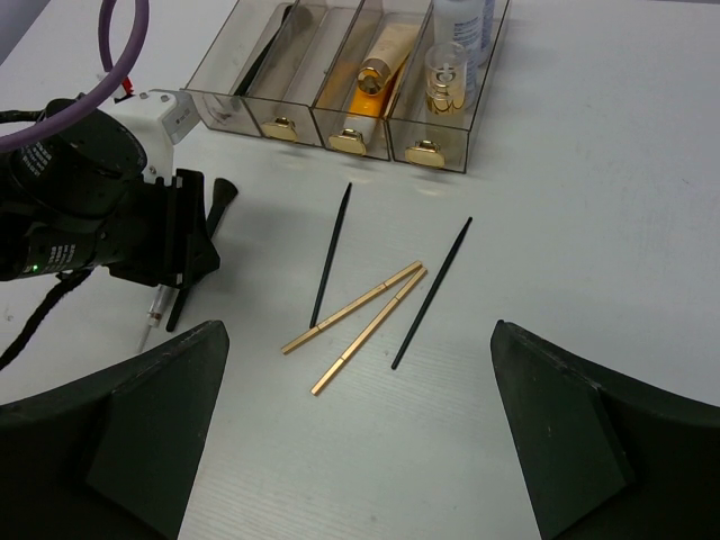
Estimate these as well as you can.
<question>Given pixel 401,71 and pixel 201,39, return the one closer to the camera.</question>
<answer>pixel 401,71</answer>
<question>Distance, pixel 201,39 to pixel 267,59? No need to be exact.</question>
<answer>approx. 144 mm</answer>
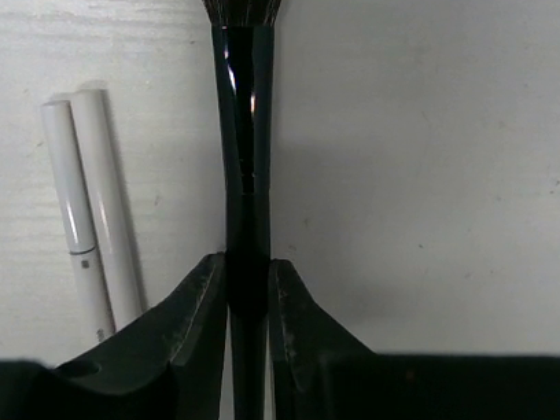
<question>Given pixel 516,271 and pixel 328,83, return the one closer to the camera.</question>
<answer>pixel 328,83</answer>
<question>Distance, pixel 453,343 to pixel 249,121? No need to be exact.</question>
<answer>approx. 95 mm</answer>
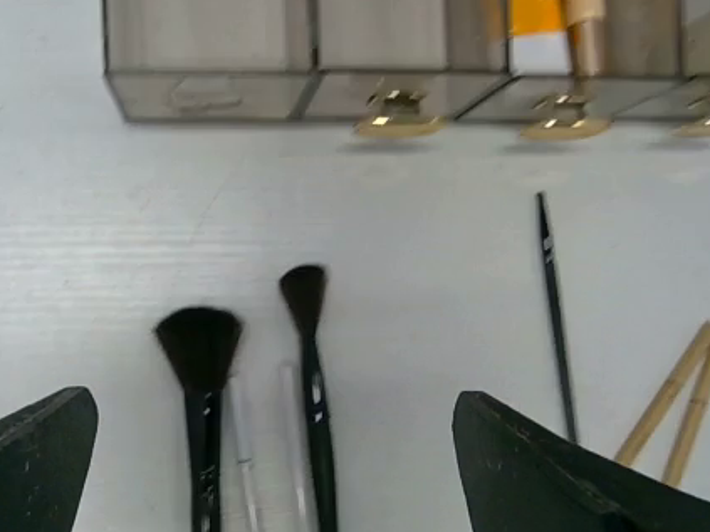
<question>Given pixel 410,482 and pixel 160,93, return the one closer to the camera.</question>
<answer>pixel 160,93</answer>
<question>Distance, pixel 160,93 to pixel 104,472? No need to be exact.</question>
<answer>approx. 168 mm</answer>
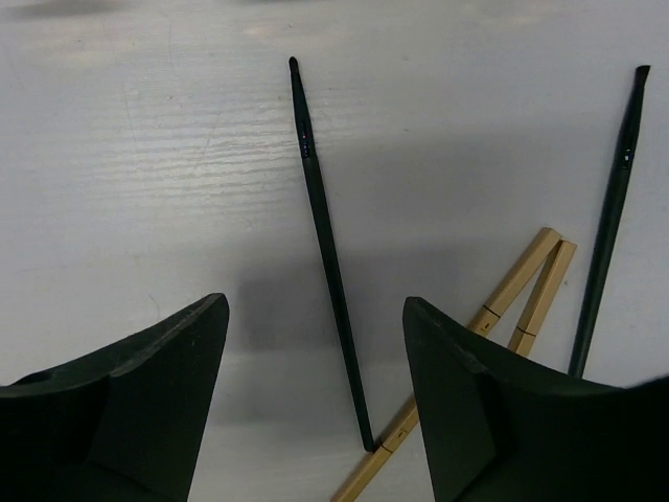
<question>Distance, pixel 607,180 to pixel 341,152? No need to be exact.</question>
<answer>approx. 105 mm</answer>
